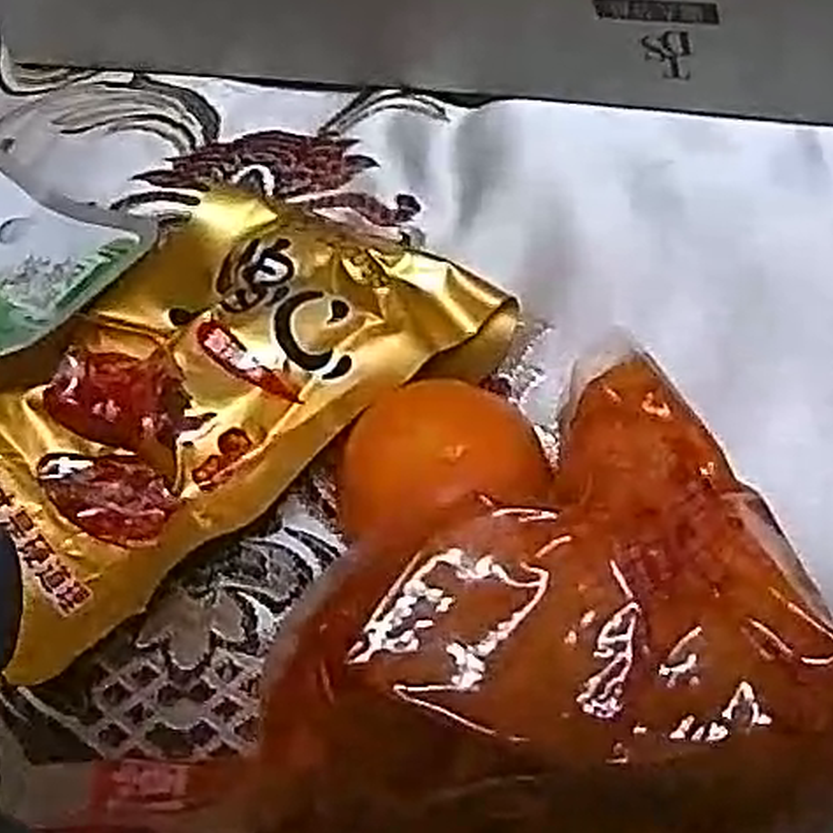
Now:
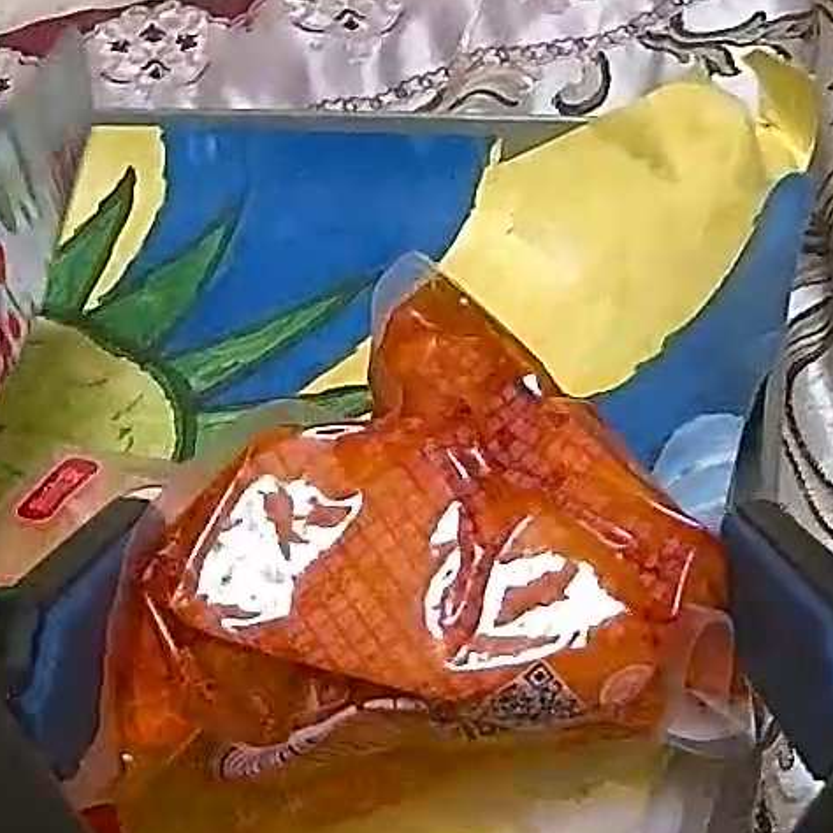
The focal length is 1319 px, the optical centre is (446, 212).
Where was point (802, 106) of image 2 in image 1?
out of view
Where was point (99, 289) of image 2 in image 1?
out of view
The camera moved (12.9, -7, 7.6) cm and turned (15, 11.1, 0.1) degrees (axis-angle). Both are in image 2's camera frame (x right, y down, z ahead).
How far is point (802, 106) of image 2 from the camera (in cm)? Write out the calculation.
Same point in image 1: out of view, so can't triangulate
Depth by eye: about 31.8 cm
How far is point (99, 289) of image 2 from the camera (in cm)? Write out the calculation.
Same point in image 1: out of view, so can't triangulate
Depth by eye: about 35.3 cm
